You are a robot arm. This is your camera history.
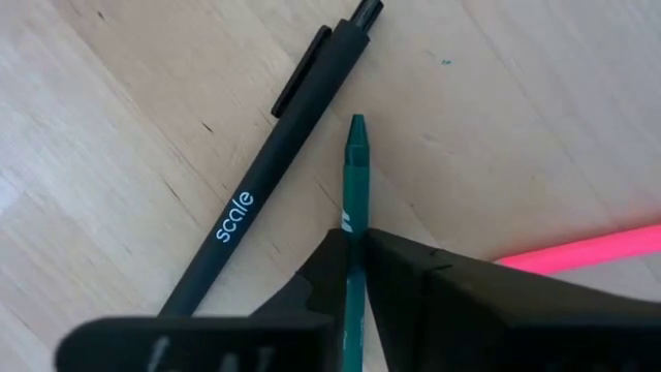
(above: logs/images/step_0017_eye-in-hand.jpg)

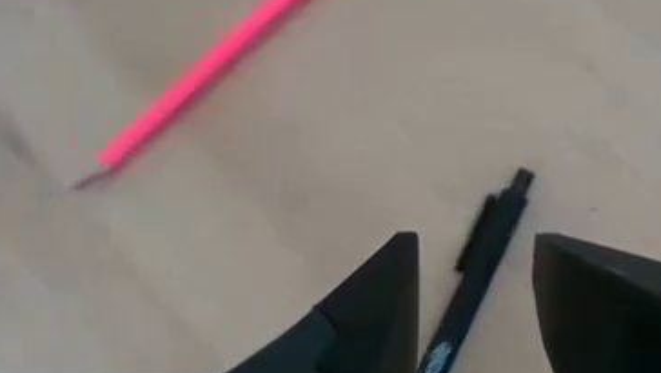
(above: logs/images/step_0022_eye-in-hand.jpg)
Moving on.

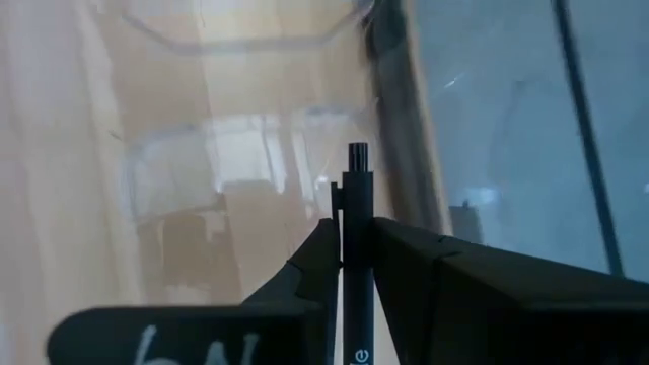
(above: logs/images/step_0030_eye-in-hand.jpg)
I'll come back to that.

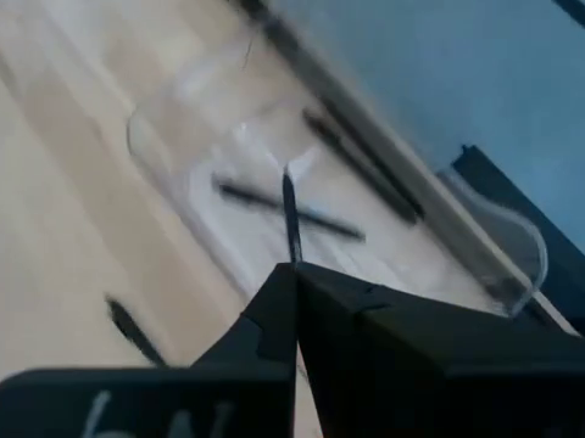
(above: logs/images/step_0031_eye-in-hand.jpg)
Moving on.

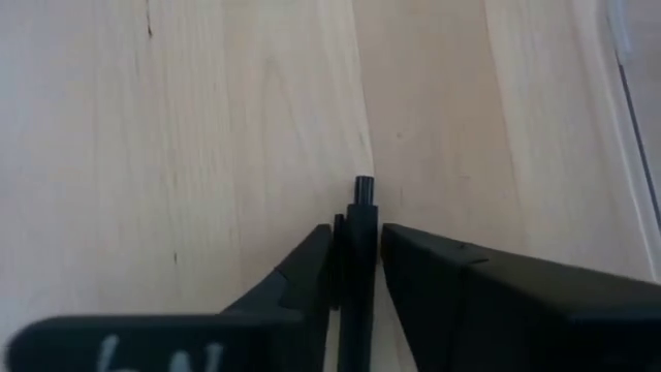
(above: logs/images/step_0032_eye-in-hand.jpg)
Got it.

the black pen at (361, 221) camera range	10.2 centimeters
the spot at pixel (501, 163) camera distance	11.0 centimeters
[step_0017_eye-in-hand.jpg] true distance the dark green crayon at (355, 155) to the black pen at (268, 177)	2.7 centimeters
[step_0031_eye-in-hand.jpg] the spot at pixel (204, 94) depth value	39.2 centimeters
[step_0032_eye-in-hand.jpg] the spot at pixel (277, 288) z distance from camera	6.5 centimeters
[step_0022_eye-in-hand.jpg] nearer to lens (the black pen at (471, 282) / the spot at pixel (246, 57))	the black pen at (471, 282)
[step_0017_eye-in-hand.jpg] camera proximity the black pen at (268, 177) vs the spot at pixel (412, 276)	the spot at pixel (412, 276)
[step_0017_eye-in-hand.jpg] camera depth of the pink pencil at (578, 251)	10.4 centimeters
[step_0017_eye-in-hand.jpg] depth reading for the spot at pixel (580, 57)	9.3 centimeters
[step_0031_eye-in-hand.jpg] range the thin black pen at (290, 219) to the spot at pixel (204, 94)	15.5 centimeters
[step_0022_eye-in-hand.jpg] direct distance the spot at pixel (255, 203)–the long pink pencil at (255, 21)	7.1 centimeters
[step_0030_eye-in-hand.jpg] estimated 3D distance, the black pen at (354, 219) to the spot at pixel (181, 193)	11.9 centimeters
